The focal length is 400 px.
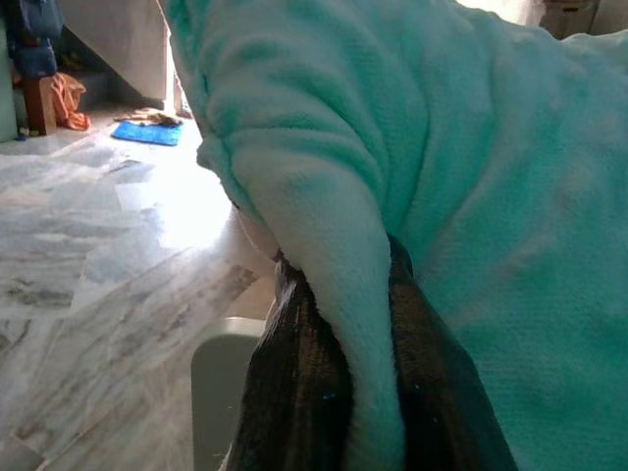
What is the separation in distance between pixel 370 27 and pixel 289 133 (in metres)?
0.053

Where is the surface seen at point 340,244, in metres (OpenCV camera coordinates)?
(0.003, 0.001, 0.064)

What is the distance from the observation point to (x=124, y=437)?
35.55 inches

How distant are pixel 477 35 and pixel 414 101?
0.136 ft

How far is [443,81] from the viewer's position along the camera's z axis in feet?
0.382

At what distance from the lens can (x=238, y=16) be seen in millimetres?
118

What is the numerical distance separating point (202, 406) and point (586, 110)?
36.0cm

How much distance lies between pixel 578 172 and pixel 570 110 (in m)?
0.026

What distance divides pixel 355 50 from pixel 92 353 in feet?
3.902

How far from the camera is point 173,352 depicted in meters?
1.122

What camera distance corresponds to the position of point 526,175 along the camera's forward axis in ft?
0.360

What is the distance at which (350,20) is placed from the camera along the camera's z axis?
112 mm

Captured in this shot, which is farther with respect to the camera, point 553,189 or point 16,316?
point 16,316

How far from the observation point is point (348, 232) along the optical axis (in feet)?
0.217

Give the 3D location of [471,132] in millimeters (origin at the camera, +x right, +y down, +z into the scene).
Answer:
(43, -29, 113)

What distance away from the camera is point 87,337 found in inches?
43.52

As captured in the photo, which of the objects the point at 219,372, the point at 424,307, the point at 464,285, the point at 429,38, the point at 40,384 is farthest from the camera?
the point at 40,384

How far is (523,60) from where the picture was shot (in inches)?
5.08

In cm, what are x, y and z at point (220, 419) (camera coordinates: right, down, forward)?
(-9.1, 16.7, 36.8)

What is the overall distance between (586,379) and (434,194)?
54 mm

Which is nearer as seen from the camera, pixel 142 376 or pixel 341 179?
pixel 341 179

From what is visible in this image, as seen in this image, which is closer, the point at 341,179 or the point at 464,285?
the point at 341,179

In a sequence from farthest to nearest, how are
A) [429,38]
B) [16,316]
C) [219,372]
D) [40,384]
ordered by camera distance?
1. [16,316]
2. [40,384]
3. [219,372]
4. [429,38]
